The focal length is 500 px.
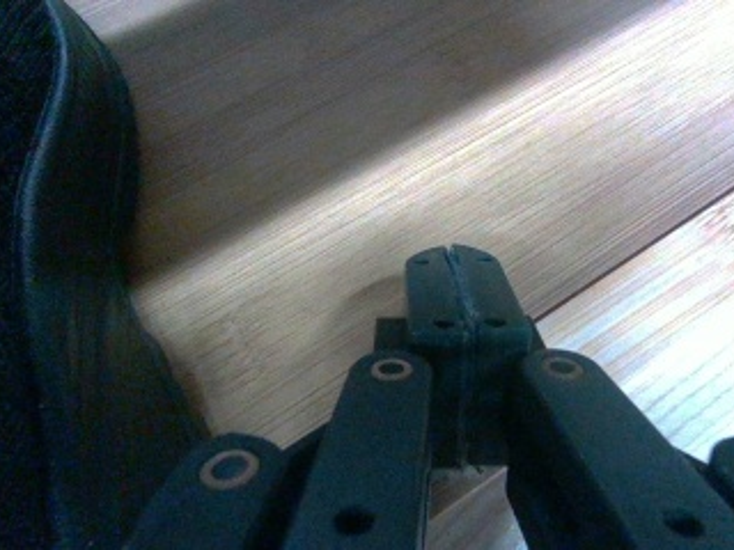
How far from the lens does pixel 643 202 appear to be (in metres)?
0.120

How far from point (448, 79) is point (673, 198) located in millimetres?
70

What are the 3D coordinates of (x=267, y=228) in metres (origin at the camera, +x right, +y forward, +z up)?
(-0.026, 0.132, 0.012)

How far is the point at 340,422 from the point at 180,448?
0.148ft

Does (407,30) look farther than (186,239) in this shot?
Yes

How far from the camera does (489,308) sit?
80mm

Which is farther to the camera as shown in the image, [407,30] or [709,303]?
[407,30]

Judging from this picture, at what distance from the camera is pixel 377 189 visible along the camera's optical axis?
13.2 centimetres

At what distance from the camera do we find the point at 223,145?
0.145m

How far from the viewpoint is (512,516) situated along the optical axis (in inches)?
3.75

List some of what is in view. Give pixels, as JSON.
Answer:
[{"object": "dark shoe", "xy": [19, 285]}]

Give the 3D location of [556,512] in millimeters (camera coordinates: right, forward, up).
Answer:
(24, 60, -29)

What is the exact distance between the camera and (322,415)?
0.110 m

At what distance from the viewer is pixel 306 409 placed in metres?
0.111

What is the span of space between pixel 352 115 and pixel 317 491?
4.47 inches

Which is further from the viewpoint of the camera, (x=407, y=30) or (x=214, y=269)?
(x=407, y=30)

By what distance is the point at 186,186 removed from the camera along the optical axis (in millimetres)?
141

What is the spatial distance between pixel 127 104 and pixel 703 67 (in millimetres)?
168
